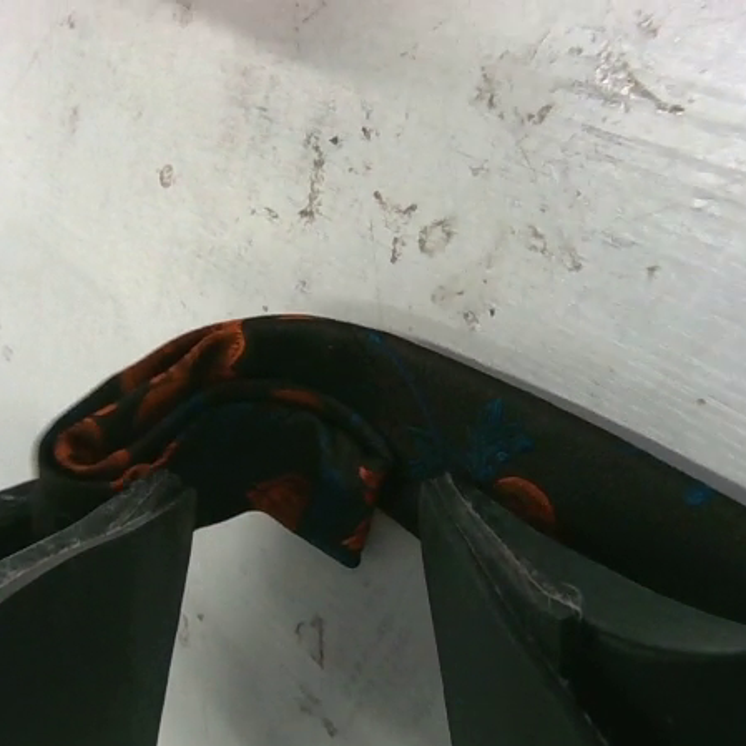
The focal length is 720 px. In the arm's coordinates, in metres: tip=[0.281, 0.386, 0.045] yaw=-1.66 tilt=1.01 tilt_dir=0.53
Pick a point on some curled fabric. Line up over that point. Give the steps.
Curled fabric: at (304, 414)
Spot straight below the gripper: (360, 471)
Offset right in the picture ≈ -0.011 m
Offset up in the picture ≈ 0.012 m
Picture right, in the arm's axes = (cos(yaw), sin(yaw)) = (cos(-1.66), sin(-1.66)) = (-0.089, -0.996)
Picture up, in the arm's axes = (-sin(yaw), cos(yaw)) = (0.996, -0.089)
Move = offset right × picture right + offset up × picture up = -0.011 × (-0.089, -0.996) + 0.012 × (0.996, -0.089) = (0.013, 0.010) m
Target = tip + move = (0.281, 0.386) + (0.013, 0.010) = (0.294, 0.396) m
Length of the move = √(0.013² + 0.010²) = 0.016 m
Lined up before the move (within 0.02 m)? 0.016 < 0.02, so yes
